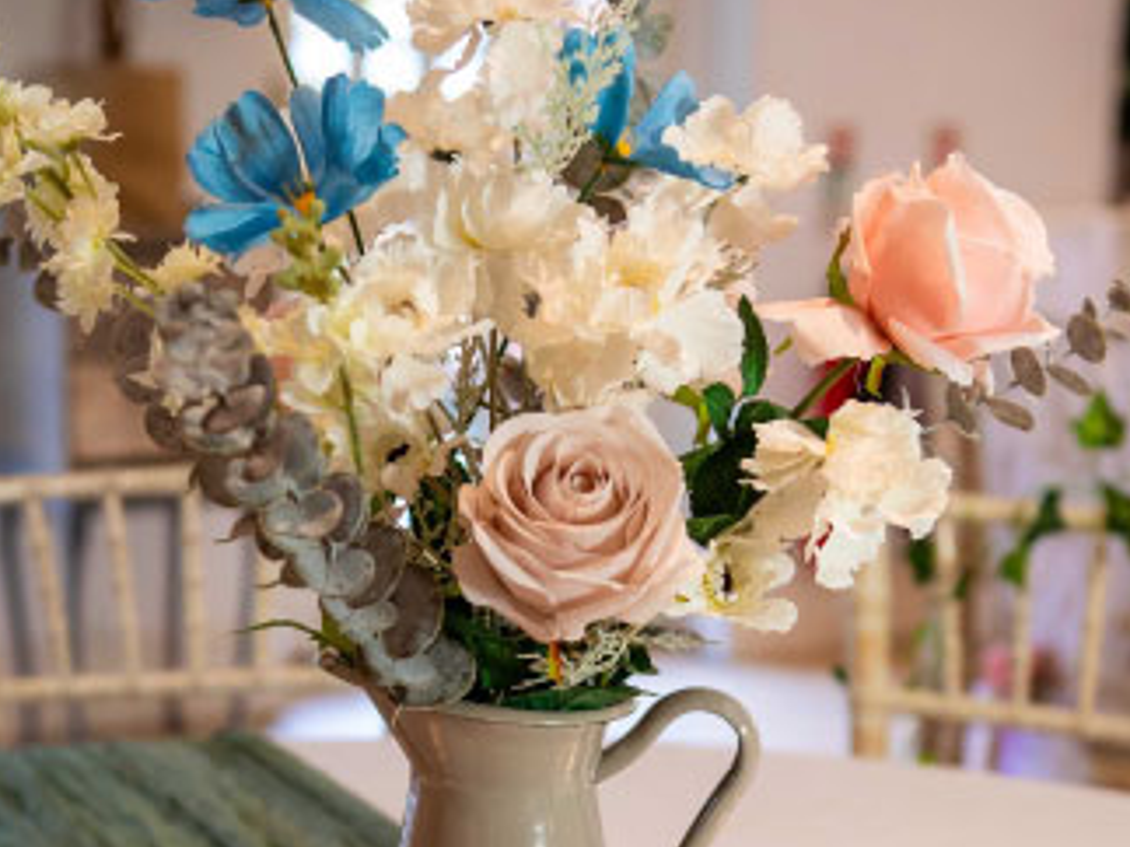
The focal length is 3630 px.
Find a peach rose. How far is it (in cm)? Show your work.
Pixel: (932, 274)
Edges: (795, 330), (1044, 229)
Span in pixels = sqrt((1044 - 795)**2 + (330 - 229)**2) = 269 px
Actual span ~ 9.6 cm
Distance = focal length * actual span / span in pixels = 3630 * 9.6 / 269 = 129.5 cm
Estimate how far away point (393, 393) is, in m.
1.249
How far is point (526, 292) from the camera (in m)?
1.279
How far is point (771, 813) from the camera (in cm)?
201.5
